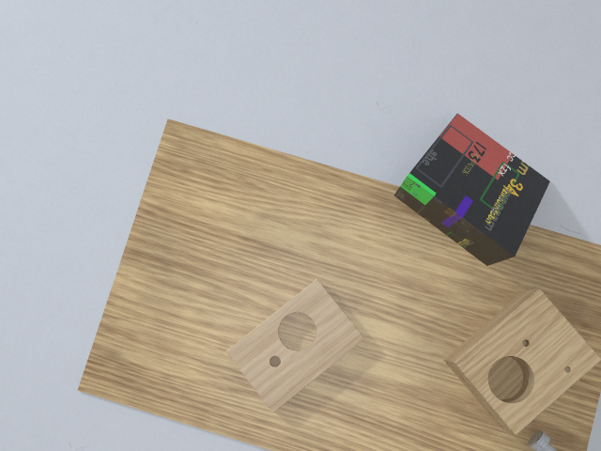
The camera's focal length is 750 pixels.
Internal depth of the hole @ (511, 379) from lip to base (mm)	26
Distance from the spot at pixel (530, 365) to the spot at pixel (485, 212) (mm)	106
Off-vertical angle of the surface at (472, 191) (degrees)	48
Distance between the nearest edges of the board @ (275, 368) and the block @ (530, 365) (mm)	59
